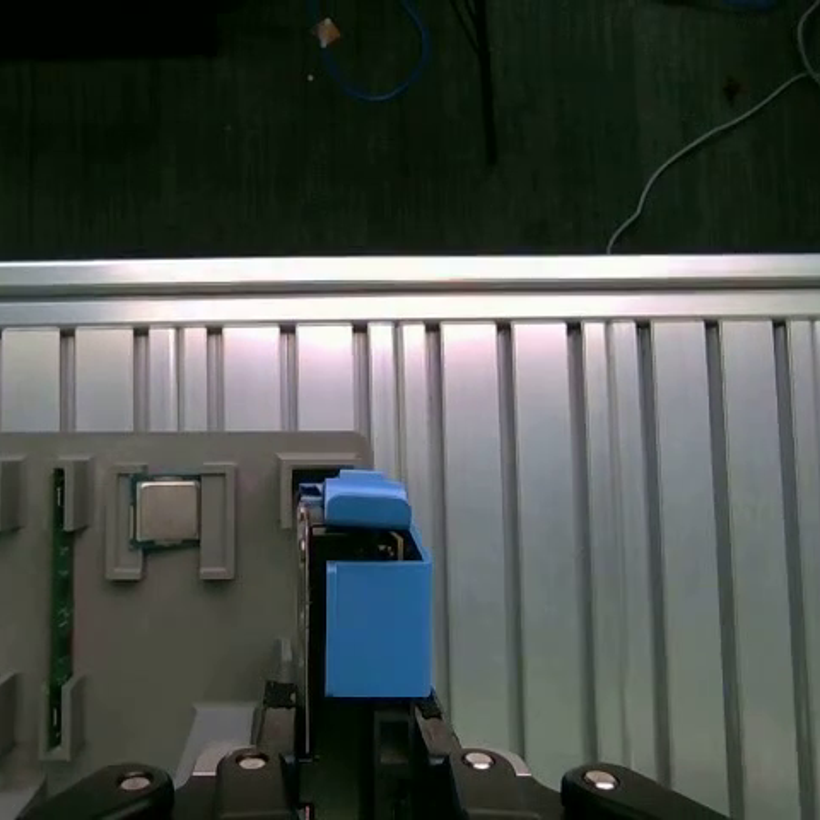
Between the small square silver processor chip at (168,509) and the fixture at (253,668), the distance is 4 in.
Measured from the camera, the farther of the small square silver processor chip and the disk is the small square silver processor chip.
